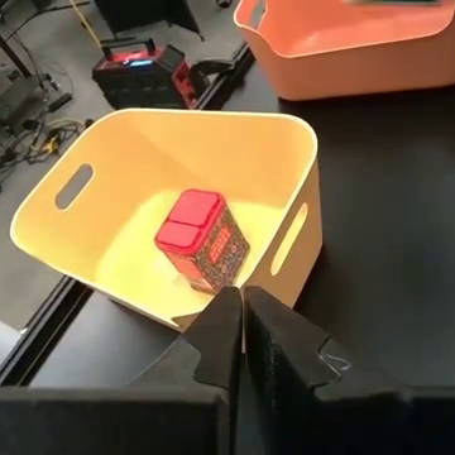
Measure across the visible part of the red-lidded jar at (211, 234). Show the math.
Actual span ≈ 6.7 cm
Edge pixels: (176, 266), (231, 217)
Span in the image = √((231 - 176)² + (266 - 217)²) = 74 px
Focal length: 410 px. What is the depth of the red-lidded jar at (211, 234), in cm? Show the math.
Depth = focal length · actual span / span in the image = 410 · 6.7 / 74 = 37.1 cm
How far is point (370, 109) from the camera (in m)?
0.47
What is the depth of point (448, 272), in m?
0.33
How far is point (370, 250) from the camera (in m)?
0.36
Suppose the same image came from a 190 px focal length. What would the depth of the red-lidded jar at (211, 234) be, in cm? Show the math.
Depth = focal length · actual span / span in the image = 190 · 6.7 / 74 = 17.2 cm
